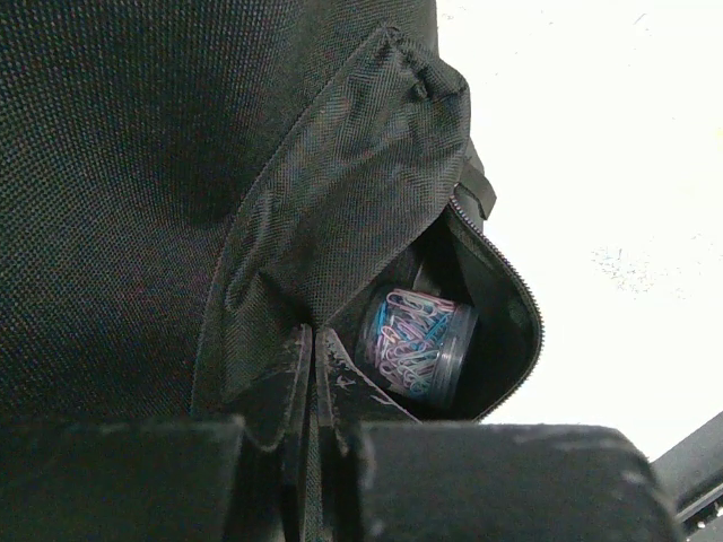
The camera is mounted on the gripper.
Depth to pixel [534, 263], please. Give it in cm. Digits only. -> 32.5
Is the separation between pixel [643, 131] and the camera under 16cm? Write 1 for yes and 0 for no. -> 0
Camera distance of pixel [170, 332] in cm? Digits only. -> 14.2
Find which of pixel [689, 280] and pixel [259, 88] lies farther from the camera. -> pixel [689, 280]
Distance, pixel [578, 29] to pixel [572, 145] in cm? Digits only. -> 7.7
